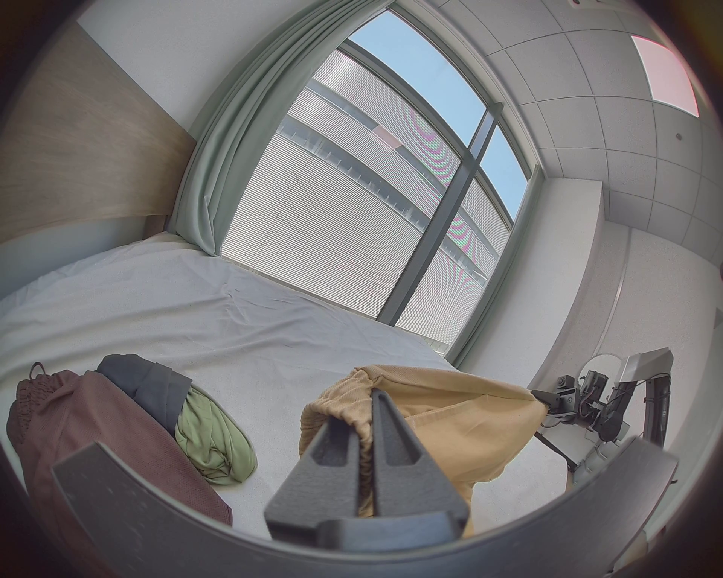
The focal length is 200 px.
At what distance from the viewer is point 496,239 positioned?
1.88 metres

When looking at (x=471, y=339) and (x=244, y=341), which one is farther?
(x=471, y=339)

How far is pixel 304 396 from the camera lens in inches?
15.67

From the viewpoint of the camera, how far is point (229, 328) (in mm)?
456

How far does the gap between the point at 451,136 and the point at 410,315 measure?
1581mm

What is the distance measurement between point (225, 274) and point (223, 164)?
52.2 centimetres

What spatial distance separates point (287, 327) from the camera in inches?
26.00

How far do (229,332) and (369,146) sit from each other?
1.31m

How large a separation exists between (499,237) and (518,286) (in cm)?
59.3

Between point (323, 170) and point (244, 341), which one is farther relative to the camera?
point (323, 170)

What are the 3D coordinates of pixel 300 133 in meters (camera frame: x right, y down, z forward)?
(-0.349, -0.894, 0.905)

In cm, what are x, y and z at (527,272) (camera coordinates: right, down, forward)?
(180.0, -18.4, 170.9)

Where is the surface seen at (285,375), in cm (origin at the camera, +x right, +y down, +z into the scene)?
(-18.2, 20.8, 43.0)

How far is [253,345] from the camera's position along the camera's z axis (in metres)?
0.46

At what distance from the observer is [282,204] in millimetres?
1016

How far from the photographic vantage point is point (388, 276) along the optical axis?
1.55 m

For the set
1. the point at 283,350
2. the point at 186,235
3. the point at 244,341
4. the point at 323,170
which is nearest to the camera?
the point at 244,341

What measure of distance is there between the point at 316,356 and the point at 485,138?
2.20 m

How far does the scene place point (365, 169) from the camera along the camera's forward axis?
1159 mm

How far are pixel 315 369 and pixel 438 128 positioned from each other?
1867 mm

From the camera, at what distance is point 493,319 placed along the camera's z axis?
1.84m

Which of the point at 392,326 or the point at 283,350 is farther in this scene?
the point at 392,326

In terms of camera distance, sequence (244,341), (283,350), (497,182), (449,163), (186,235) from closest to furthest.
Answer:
1. (244,341)
2. (283,350)
3. (186,235)
4. (449,163)
5. (497,182)
